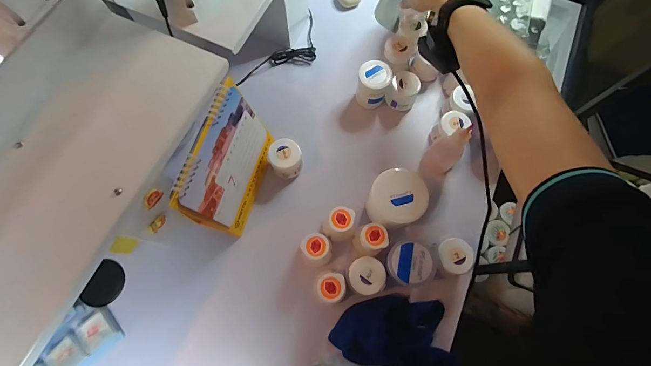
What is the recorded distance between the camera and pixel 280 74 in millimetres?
578

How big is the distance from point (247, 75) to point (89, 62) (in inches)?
9.35

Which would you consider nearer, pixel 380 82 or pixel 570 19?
pixel 380 82

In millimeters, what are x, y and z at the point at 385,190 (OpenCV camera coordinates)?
(87, 11, 445)

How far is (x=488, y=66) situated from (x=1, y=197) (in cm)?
54.5

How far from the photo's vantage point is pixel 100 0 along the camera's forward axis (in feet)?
1.27

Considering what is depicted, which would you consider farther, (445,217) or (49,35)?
(445,217)

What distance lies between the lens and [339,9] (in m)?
0.62

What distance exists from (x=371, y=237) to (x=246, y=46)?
0.41 metres

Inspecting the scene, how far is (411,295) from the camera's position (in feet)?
1.51

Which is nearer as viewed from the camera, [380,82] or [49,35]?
[49,35]

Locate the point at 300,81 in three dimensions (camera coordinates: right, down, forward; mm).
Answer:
(-47, -194, 581)

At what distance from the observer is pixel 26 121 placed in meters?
0.36

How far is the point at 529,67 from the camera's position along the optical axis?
286mm

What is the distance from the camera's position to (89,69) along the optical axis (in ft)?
1.30

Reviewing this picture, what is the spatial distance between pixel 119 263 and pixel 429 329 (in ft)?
1.56

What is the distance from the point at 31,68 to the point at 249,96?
288 mm

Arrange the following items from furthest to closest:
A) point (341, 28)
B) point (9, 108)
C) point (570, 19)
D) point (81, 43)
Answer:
point (570, 19) → point (341, 28) → point (81, 43) → point (9, 108)

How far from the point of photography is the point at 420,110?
568 mm

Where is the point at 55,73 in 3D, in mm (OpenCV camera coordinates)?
(-327, -133, 368)

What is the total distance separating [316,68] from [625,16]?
1765mm

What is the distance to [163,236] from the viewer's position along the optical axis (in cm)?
43.4

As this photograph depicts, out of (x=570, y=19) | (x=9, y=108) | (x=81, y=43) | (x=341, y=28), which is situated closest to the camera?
(x=9, y=108)
